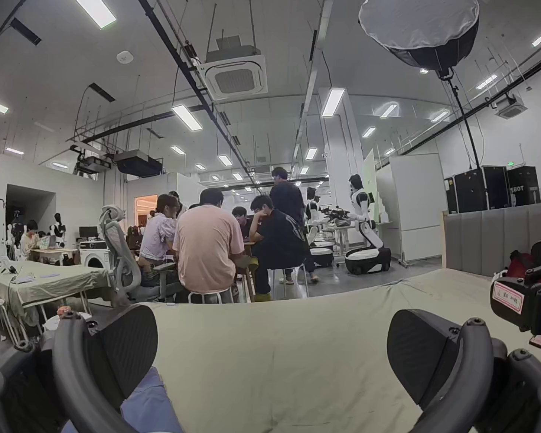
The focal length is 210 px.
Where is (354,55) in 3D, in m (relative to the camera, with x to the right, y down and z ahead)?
(2.193, -4.200, 4.169)

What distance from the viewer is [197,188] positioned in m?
7.808

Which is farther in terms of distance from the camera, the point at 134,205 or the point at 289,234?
the point at 134,205

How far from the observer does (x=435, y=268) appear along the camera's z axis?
2384mm

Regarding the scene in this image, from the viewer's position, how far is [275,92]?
5954 millimetres

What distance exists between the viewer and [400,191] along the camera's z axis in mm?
2947

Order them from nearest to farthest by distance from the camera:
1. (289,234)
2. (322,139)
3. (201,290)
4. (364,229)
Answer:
(201,290) → (289,234) → (364,229) → (322,139)

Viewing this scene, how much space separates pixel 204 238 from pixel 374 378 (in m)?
1.296

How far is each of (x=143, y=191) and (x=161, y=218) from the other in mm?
6092

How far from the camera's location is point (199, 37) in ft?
11.089

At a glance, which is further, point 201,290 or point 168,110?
point 168,110

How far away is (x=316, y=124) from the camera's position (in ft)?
23.211

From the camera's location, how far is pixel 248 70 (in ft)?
8.957

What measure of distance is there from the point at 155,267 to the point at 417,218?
3.595 meters

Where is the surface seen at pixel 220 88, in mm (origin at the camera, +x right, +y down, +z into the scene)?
(-860, -2151, 3078)

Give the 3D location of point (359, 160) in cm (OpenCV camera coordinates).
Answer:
(269.0, -167.8, 584.1)

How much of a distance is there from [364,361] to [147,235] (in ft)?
5.925

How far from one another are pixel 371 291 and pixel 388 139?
8.895 meters

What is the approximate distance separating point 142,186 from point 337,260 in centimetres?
674.0

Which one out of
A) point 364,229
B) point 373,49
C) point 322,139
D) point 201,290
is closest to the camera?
point 201,290

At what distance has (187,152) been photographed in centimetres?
809.4

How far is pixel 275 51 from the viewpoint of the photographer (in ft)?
13.591

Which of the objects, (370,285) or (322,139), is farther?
(322,139)
